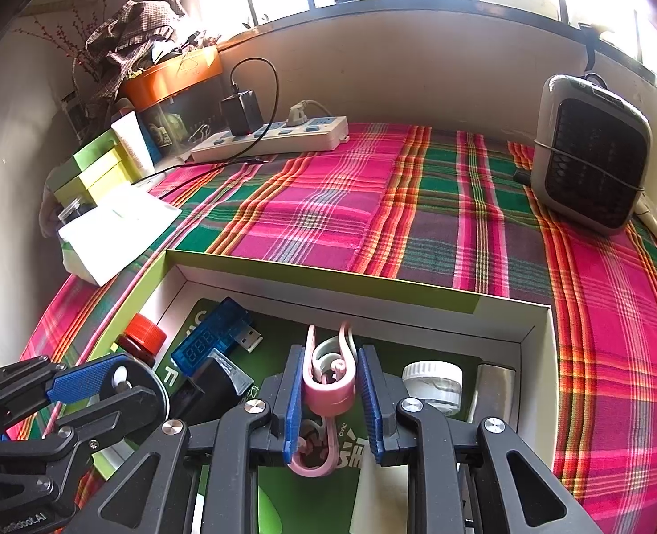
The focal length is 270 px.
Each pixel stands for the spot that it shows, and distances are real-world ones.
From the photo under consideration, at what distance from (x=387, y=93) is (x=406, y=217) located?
30.6 centimetres

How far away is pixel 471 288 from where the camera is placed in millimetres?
155

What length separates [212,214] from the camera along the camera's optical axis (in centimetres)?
26.1

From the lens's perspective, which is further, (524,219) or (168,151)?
(168,151)

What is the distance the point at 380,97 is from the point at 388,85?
28mm

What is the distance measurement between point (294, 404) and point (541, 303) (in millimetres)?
160

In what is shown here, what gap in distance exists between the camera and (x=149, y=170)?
45.4 cm

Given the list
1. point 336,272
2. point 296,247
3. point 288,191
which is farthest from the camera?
point 288,191

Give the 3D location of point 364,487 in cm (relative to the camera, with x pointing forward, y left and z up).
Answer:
(7.6, -1.3, -8.1)

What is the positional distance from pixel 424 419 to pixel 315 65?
0.534 m

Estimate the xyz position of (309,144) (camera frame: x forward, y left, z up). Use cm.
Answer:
(32.7, 2.4, 15.8)

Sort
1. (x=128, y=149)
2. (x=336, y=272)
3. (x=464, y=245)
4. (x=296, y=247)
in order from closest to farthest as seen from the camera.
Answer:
(x=336, y=272), (x=464, y=245), (x=296, y=247), (x=128, y=149)

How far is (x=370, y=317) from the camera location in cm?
14.2

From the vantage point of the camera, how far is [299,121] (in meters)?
0.348

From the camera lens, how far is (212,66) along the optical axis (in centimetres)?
44.1

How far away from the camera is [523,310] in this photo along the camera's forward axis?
0.102 metres

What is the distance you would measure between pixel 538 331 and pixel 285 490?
0.140m

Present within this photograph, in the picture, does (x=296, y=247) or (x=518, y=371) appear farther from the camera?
(x=296, y=247)

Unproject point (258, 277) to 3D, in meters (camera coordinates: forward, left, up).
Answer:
(0.156, 0.041, -0.006)

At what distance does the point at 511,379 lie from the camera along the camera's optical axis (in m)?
0.101

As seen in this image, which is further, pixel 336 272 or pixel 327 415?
pixel 336 272

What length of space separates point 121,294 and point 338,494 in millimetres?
251

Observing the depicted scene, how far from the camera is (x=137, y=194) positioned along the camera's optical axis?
27.5 cm
